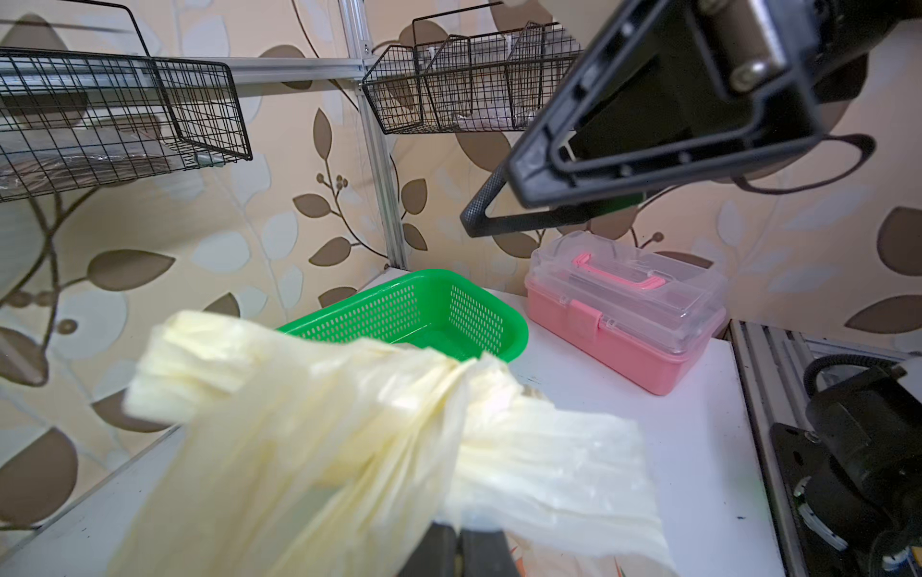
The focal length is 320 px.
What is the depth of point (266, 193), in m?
0.55
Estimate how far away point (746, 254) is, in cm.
50.5
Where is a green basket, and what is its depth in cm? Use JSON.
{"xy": [427, 309], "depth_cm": 59.1}
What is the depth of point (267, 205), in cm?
55.9
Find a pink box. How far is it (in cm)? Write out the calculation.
Location: (629, 303)
Endpoints: (588, 353), (649, 252)
Apparent span = sqrt((649 - 588)**2 + (353 - 252)**2) = 118 px
Actual span ~ 17.4 cm
Depth = focal length * actual span / apparent span = 320 * 17.4 / 118 = 47.2 cm
